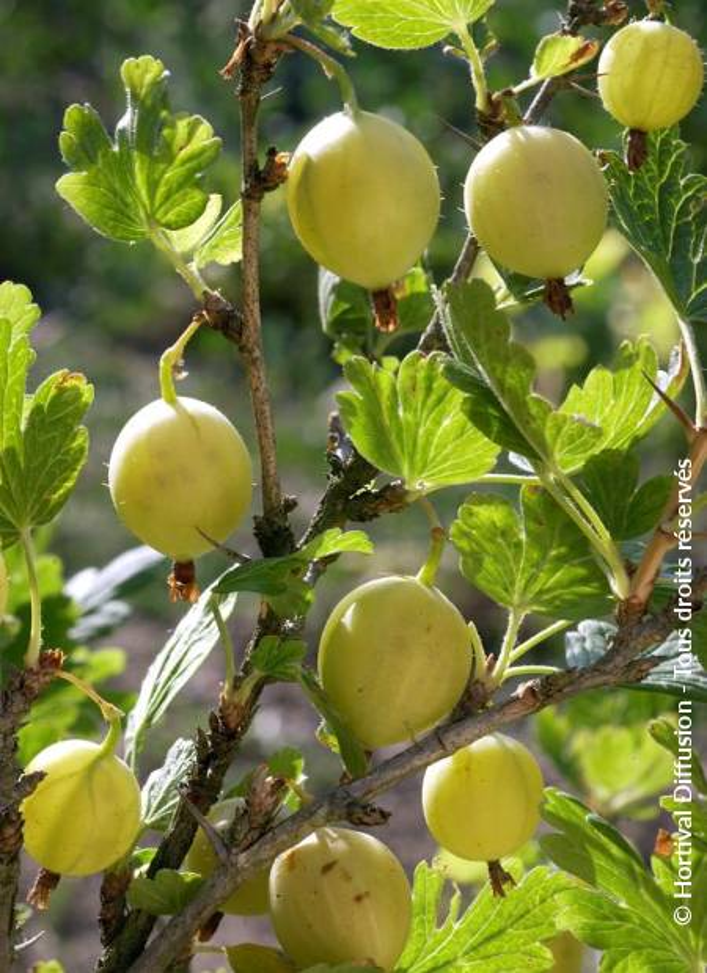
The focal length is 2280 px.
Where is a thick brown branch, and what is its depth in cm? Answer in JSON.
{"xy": [249, 333], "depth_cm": 29.7}
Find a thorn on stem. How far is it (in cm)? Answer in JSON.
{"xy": [674, 408], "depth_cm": 28.8}
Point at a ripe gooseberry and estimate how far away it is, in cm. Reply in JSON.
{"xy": [363, 198], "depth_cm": 28.3}
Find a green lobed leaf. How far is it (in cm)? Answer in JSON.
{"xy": [533, 413], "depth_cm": 28.1}
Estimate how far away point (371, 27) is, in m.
0.299
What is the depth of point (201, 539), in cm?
29.4
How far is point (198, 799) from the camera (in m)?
0.309
